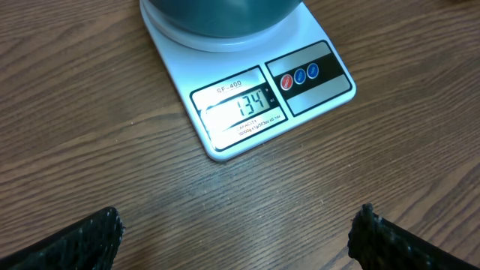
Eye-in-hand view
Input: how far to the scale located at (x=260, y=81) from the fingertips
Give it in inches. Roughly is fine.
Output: approx. 6 inches
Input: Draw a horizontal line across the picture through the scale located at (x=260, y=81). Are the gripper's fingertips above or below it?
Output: below
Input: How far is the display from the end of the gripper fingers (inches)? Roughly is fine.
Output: approx. 5 inches
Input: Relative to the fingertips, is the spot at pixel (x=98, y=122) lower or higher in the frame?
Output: higher
